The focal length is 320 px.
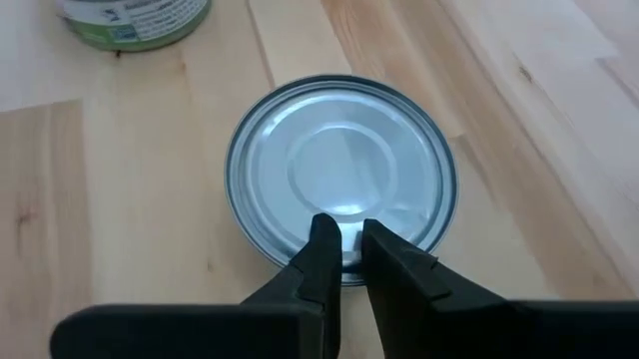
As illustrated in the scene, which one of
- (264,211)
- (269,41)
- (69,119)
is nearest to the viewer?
(264,211)

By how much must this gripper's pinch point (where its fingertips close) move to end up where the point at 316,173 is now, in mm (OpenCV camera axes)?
(-13, -22, 1)

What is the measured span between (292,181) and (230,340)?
7.6cm

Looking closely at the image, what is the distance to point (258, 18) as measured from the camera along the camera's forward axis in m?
0.155

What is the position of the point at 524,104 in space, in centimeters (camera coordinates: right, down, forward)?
(9.5, -3.8, 15.2)

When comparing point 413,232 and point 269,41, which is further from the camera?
point 269,41

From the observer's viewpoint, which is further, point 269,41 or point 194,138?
point 269,41

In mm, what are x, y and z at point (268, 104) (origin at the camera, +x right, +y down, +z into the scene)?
(-20, -28, 115)

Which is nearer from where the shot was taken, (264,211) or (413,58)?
(264,211)

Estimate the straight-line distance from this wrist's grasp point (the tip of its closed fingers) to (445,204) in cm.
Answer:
3.3

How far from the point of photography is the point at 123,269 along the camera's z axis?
10.9 centimetres

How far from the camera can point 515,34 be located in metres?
0.169

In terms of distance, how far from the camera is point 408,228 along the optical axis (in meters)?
0.108

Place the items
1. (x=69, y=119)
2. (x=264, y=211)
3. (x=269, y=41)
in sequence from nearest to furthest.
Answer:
(x=264, y=211), (x=69, y=119), (x=269, y=41)

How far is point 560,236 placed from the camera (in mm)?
124

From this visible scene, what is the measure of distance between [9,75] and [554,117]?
0.780 ft

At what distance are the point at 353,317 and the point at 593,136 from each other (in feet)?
0.457

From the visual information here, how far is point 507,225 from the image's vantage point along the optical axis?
0.407 feet

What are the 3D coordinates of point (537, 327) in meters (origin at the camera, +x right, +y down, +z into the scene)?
(0.023, 0.015, 0.034)

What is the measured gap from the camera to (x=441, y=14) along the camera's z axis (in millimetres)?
168

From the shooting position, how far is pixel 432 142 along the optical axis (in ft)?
0.373

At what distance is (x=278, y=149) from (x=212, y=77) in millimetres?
57

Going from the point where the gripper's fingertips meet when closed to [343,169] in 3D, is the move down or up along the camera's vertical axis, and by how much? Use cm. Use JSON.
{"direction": "up", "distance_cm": 2.4}

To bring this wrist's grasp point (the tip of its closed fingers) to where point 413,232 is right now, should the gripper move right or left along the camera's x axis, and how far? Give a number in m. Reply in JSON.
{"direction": "right", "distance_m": 0.019}

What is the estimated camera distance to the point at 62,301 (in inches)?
4.09

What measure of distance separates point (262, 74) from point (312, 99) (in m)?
0.040

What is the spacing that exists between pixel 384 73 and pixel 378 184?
0.222 ft
